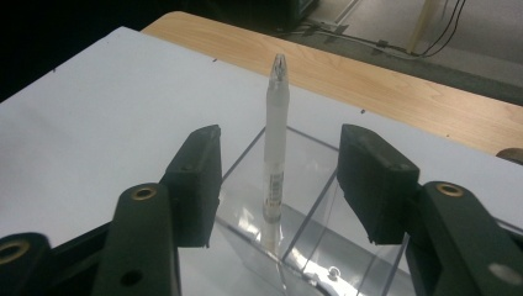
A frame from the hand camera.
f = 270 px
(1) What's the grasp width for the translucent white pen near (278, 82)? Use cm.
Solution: 1.0 centimeters
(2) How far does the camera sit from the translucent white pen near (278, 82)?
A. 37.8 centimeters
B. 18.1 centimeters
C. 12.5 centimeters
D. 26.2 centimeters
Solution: C.
